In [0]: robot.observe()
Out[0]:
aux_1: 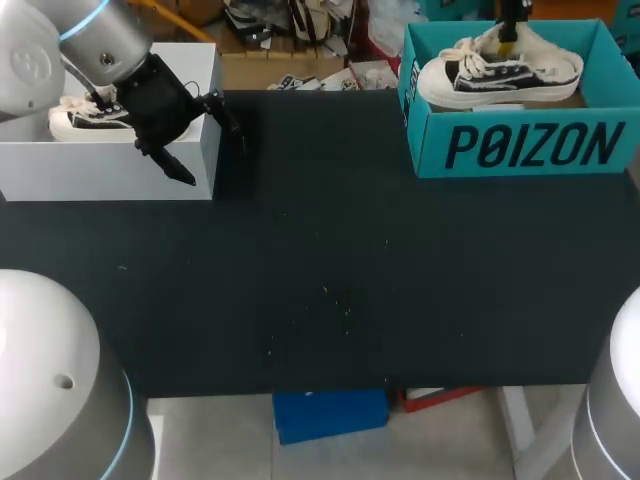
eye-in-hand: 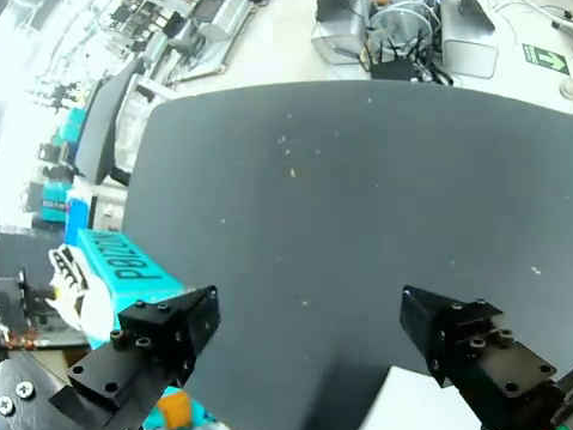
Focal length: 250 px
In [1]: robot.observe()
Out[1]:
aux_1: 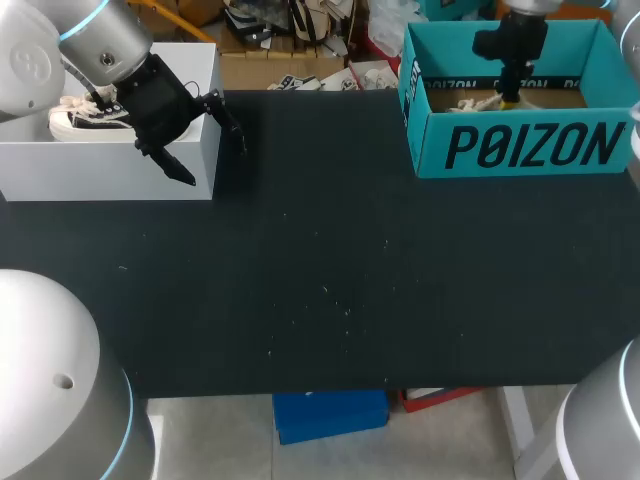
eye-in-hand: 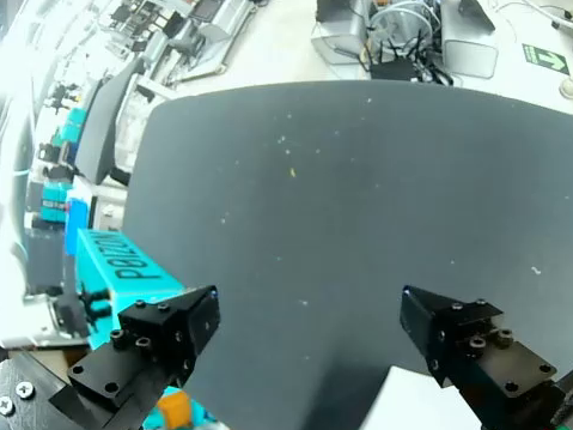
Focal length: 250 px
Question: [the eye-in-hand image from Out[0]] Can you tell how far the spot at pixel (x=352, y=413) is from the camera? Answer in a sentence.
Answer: The depth is 0.265m.

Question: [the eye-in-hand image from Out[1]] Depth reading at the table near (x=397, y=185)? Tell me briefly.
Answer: Close to 0.275m.

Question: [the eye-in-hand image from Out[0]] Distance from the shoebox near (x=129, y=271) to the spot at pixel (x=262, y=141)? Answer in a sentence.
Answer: The distance is about 0.366m.

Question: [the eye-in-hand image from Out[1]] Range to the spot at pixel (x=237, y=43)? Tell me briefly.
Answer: Roughly 1.678m.

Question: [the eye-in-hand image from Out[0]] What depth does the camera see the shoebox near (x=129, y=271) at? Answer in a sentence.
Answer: The shoebox near (x=129, y=271) sits about 0.434m away.

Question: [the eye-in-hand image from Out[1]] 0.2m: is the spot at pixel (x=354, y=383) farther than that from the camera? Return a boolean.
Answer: True

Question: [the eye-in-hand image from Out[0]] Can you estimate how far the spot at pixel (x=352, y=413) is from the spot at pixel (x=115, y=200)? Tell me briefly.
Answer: About 1.450m apart.

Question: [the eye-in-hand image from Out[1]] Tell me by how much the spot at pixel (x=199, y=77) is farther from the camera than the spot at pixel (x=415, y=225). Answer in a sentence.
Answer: Depth difference is 1.596m.

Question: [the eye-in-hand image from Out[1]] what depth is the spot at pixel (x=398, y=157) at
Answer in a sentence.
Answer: I'd say 0.277m.

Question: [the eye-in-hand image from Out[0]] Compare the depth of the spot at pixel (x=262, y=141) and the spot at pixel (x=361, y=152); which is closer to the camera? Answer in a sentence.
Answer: The spot at pixel (x=361, y=152) is closest.

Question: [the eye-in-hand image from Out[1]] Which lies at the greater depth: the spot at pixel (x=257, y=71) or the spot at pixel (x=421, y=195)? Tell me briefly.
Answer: Farther: the spot at pixel (x=257, y=71)

